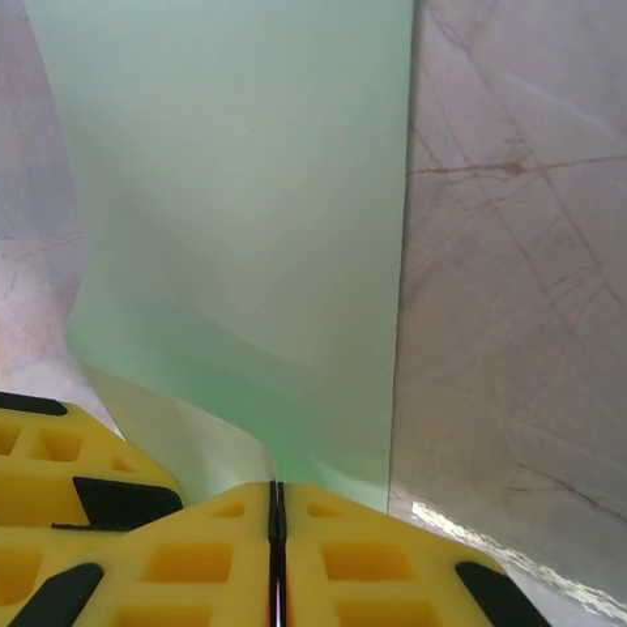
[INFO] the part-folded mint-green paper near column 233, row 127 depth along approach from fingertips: 1.2 inches.
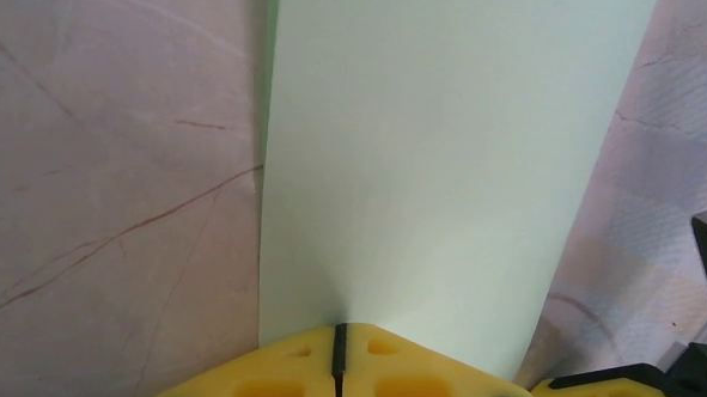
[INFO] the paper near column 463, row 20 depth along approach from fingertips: 0.8 inches.
